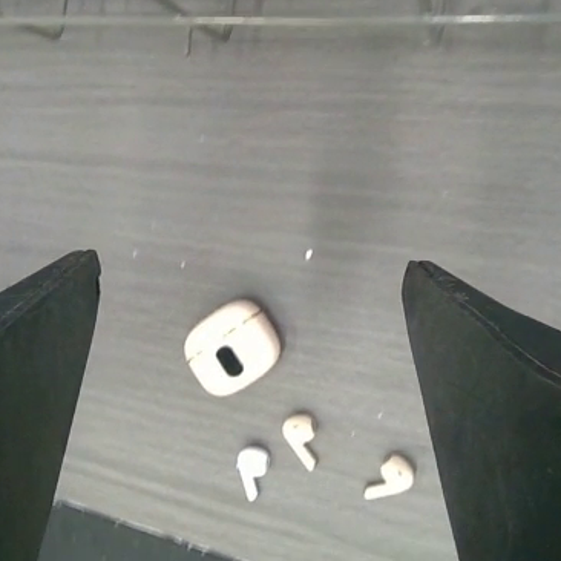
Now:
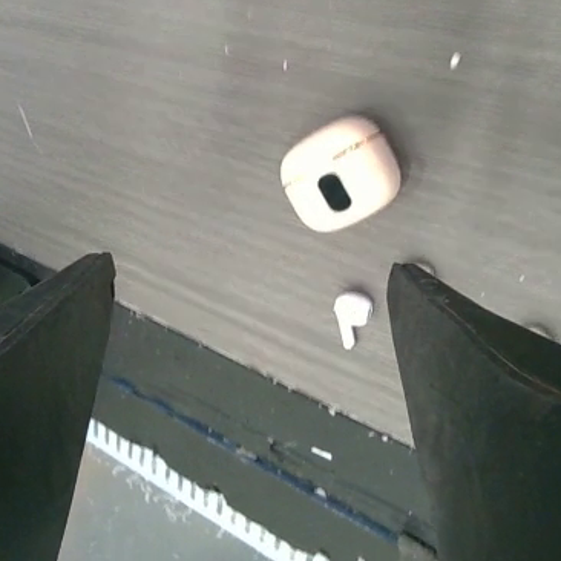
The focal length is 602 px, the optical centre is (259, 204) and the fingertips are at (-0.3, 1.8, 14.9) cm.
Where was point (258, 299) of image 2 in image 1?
[169, 467]
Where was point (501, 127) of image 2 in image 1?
[348, 300]
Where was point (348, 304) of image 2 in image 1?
[249, 458]
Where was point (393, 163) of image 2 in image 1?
[273, 333]
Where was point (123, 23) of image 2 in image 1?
[44, 236]
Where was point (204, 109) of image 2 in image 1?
[117, 303]
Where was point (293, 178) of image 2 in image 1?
[195, 353]
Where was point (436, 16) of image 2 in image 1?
[291, 223]
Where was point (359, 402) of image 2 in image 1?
[266, 552]
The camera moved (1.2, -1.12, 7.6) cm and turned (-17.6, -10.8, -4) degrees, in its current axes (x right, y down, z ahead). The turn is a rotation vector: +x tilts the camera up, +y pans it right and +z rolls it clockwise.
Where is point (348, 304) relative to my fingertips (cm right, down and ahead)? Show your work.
Match in image 1: (249, 458)
Lens distortion: small
With the camera's turn undone = (249, 458) rotated by (17.6, 10.8, 4) degrees = (350, 264)
Parallax in y = 264 - 304 = -40 px
Pixels from centre = 264 - 204 = 60 px
Depth = (focal length · move down - pixels from centre · move ahead) / parallax = (602 · (-1.12) - 60 · 7.6) / (-40) = (-674.24 - 456) / (-40) = -1130.24 / (-40) = 28.3 cm
Right of the camera = (x - centre x) · depth / focal length = (348 - 259) · 28.3 / 602 = 4.2 cm
Down from the camera = (y - centre y) · depth / focal length = (304 - 204) · 28.3 / 602 = 4.7 cm
Offset = (right, down, depth) - fingertips = (4.2, 4.7, 28.3) - (-0.3, 1.8, 14.9) = (4.5, 2.9, 13.4) cm
Between the fingers? no
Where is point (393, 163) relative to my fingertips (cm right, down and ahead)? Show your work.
Match in image 1: (273, 333)
Lens distortion: small, but the point shifts too little to triangulate reliably
Estimated depth ≈ 25.8 cm
Right of the camera = (x - centre x) · depth / focal length = (393 - 259) · 25.8 / 602 = 5.7 cm
Down from the camera = (y - centre y) · depth / focal length = (163 - 204) · 25.8 / 602 = -1.8 cm
Offset = (right, down, depth) - fingertips = (5.7, -1.8, 25.8) - (-0.3, 1.8, 14.9) = (6.0, -3.6, 10.9) cm
Between the fingers? no
